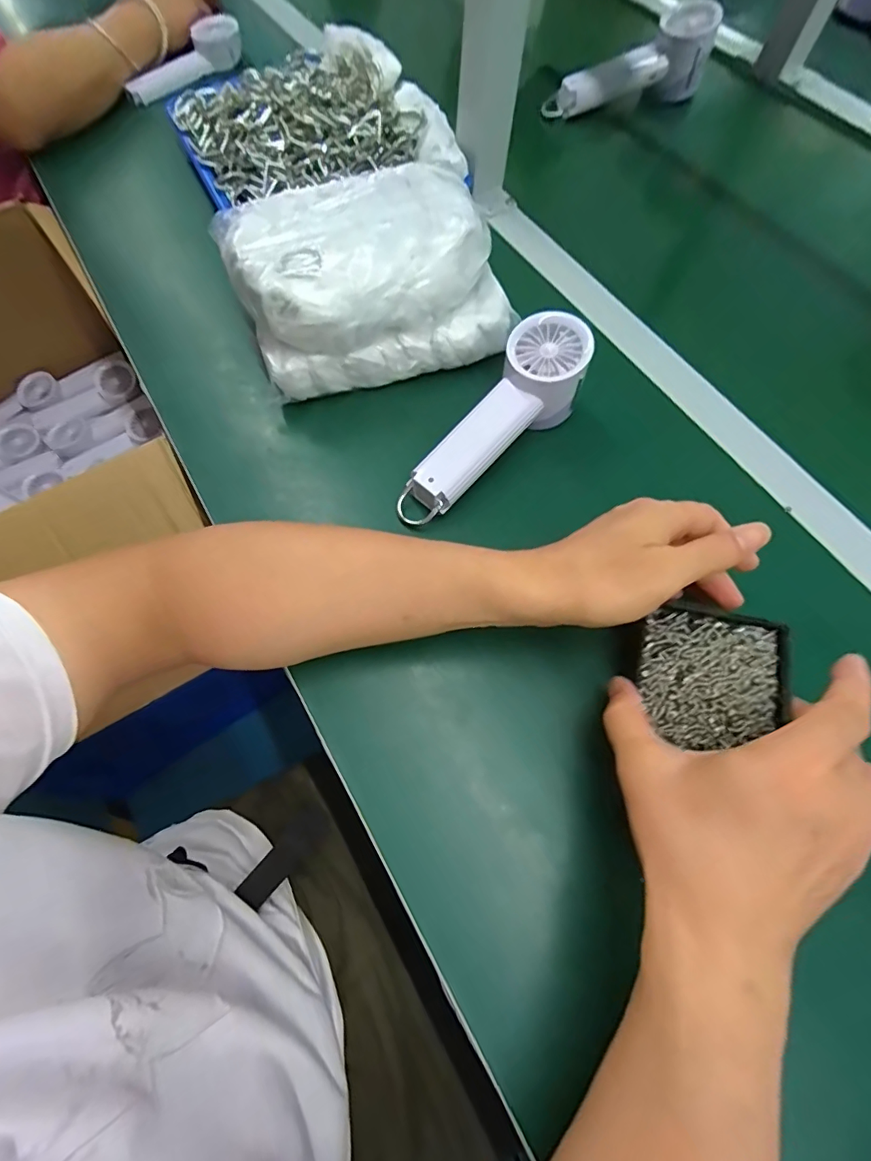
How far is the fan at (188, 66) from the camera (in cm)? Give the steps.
Edge pixels: (125, 88), (241, 38)
Physical span ≈ 16.1 cm
Apparent span = √((241 − 125)² + (88 − 38)²) = 126 px
Focal length ≈ 490 px
Depth = focal length × physical span ÷ apparent span = 490 × 16.1 ÷ 126 = 62.6 cm
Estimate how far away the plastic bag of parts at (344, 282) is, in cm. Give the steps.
Edge pixels: (242, 306), (491, 240)
Physical span ≈ 22.2 cm
Apparent span = √((491 − 242)² + (306 − 240)²) = 258 px
Depth = focal length × physical span ÷ apparent span = 490 × 22.2 ÷ 258 = 42.2 cm
